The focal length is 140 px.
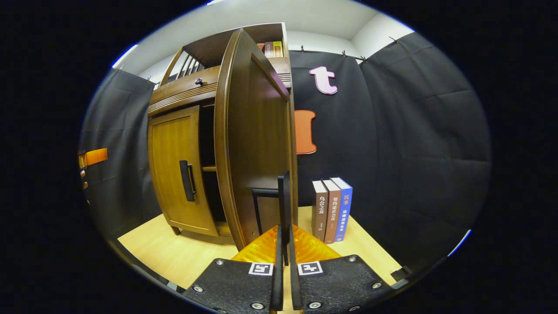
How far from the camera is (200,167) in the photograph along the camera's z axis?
1.279 ft

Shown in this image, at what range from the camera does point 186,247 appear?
408mm

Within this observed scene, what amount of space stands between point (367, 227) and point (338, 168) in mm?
705

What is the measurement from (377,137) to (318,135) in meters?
0.473

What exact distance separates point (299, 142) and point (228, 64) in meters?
0.799

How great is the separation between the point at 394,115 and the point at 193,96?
1.096 metres

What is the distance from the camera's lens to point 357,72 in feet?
2.619

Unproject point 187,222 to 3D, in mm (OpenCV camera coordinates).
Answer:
(-387, 293, 429)

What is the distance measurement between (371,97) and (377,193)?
2.825 ft

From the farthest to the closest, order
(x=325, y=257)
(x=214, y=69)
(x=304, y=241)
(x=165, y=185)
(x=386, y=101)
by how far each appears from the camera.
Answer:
(x=386, y=101), (x=165, y=185), (x=214, y=69), (x=304, y=241), (x=325, y=257)

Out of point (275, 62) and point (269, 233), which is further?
point (275, 62)

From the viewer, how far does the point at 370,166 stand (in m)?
0.878

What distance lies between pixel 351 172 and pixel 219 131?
964mm

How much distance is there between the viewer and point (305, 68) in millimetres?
827

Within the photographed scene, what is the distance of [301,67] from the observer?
835 mm

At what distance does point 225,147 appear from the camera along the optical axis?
13.4 cm

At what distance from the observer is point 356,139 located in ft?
2.852

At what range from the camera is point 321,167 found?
913 millimetres

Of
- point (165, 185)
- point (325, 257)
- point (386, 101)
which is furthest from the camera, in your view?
point (386, 101)

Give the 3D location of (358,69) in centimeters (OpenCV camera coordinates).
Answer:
(65.5, -86.3, 79.4)

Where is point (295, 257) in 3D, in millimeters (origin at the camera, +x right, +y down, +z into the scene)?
(11, 78, 75)

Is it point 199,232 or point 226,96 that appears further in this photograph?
point 199,232

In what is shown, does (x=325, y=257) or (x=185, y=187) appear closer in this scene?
(x=325, y=257)
